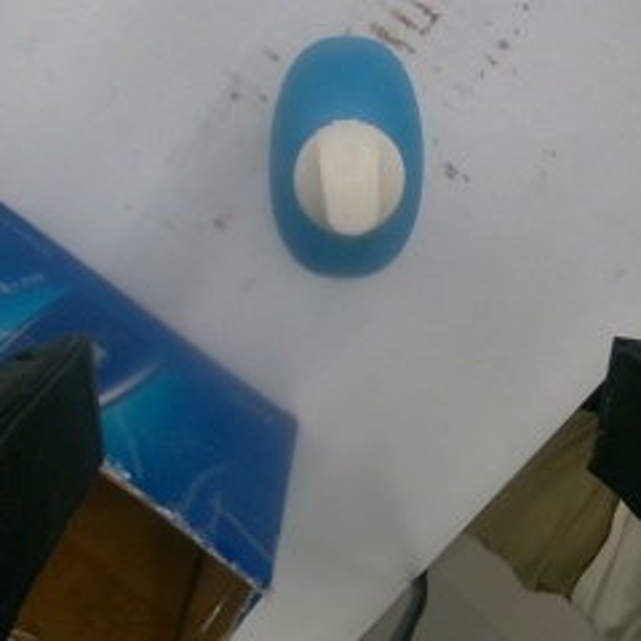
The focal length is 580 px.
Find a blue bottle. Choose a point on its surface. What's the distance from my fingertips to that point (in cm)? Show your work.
Where the fingertips would meet: at (338, 359), depth ≈ 11.4 cm
Blue bottle: at (345, 145), depth ≈ 16.6 cm
Ahead = object depth − fingertip depth = 16.6 − 11.4 = 5.2 cm
Right of the fingertips ≈ 0.7 cm
Down from the fingertips ≈ -5.8 cm
Distance = √(ahead² + right² + down²) = √(5.2² + 0.7² + (-5.8)²) = 7.8 cm
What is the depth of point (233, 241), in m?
0.366
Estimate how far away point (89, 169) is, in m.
0.361
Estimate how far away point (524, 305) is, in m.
0.366
